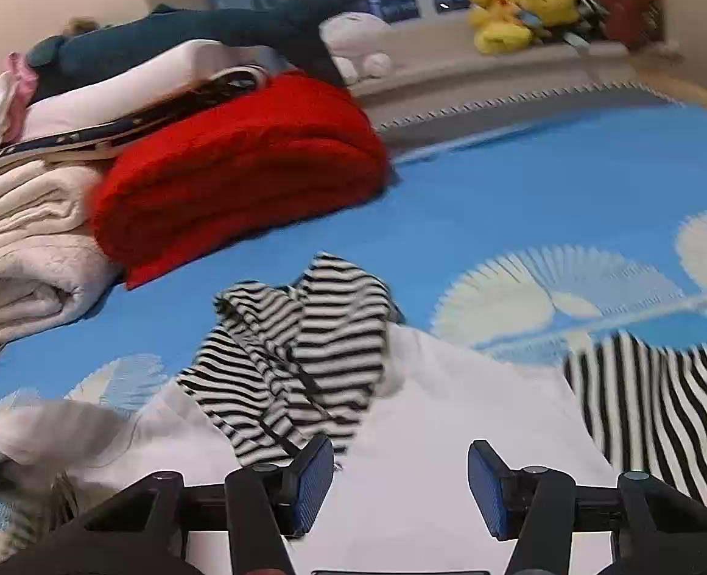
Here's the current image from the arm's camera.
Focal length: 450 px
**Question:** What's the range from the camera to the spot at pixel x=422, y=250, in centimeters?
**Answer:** approximately 61.3 centimeters

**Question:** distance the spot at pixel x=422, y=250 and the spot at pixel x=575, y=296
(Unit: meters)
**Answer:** approximately 0.231 meters

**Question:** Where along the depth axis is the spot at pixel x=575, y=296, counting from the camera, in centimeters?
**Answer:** approximately 43.8 centimeters

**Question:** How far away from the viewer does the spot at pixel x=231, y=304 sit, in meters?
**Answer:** approximately 0.523 meters

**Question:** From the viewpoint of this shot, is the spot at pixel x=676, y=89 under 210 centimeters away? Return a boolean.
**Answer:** true

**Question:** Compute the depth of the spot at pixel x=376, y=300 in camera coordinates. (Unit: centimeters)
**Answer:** approximately 43.5 centimeters

